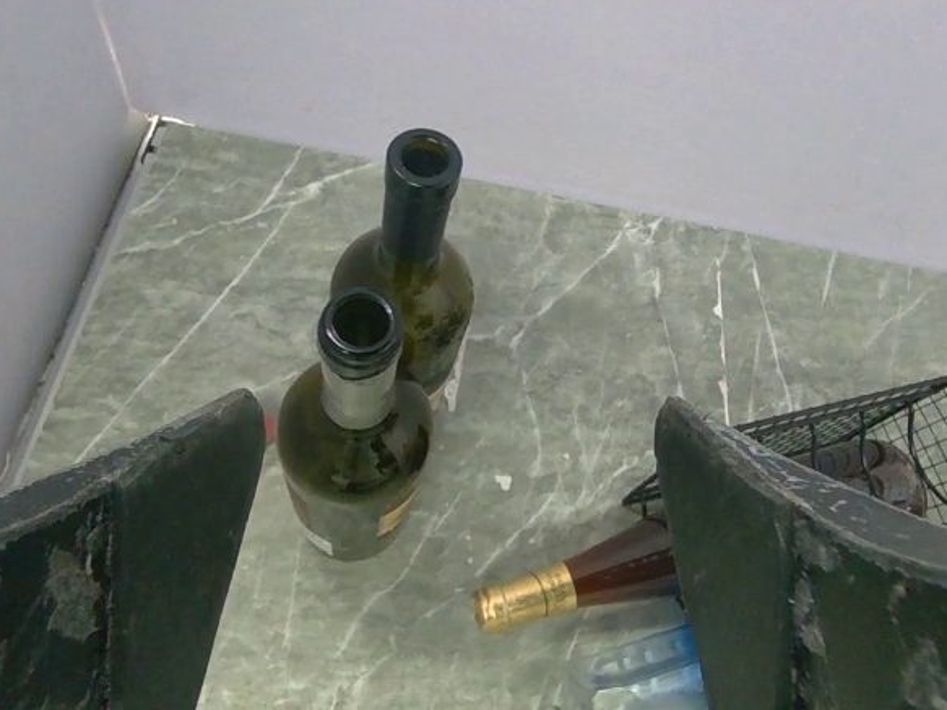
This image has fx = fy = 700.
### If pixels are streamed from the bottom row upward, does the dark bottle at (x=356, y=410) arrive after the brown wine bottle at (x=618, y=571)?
yes

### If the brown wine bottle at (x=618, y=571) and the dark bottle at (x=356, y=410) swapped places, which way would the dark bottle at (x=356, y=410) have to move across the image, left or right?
right

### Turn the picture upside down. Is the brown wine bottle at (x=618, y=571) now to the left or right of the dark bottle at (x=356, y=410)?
left

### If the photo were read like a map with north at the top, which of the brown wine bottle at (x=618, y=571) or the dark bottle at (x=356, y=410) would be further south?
the brown wine bottle

